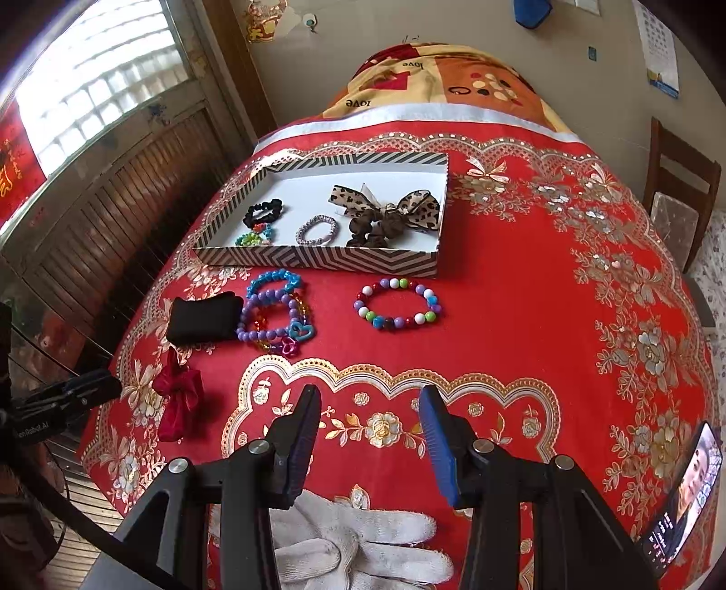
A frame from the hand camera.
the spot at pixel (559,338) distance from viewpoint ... 8.1 in.
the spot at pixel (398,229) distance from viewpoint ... 11.6 in.
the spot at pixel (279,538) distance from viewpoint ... 6.1 in.
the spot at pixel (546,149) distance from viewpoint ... 13.7 in.
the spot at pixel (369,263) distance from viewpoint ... 10.6 in.
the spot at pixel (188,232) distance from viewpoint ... 17.6 in.
